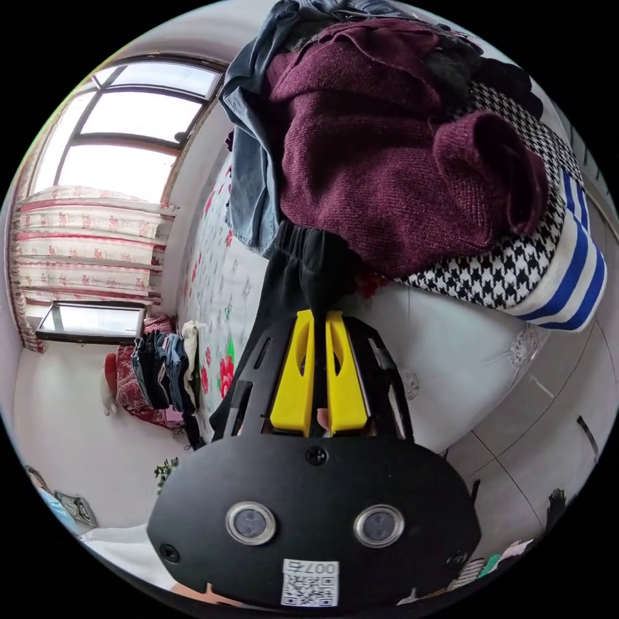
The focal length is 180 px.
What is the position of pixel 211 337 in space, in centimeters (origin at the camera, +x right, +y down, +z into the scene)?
(-45.2, 9.9, 75.7)

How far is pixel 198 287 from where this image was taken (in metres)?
1.083

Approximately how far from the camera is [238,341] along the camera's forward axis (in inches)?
20.04

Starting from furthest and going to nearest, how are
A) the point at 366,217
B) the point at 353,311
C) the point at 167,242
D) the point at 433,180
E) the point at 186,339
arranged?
the point at 167,242 → the point at 186,339 → the point at 353,311 → the point at 366,217 → the point at 433,180

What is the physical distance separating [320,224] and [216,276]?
0.662m

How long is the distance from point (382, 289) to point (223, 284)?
24.28 inches

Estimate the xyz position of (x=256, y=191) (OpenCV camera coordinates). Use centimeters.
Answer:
(-13.8, -31.9, 39.0)

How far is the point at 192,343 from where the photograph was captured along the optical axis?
3.159 feet

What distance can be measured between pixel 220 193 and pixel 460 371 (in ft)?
4.926

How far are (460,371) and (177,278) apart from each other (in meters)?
2.534

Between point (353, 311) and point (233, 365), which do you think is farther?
point (233, 365)

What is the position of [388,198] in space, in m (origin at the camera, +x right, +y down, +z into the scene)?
(0.083, -0.124, 0.159)

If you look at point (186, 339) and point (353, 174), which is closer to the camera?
point (353, 174)

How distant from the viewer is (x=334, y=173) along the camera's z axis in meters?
0.206

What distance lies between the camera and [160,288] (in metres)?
1.781

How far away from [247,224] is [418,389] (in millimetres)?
533

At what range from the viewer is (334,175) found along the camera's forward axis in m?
0.208

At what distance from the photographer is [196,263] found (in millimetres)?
1249

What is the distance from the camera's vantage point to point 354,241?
206 millimetres

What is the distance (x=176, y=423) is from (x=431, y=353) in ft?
6.732

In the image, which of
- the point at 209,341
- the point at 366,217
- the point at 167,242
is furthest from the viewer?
the point at 167,242

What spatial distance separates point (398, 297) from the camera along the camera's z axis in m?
0.203

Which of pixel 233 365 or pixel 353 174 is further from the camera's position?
pixel 233 365
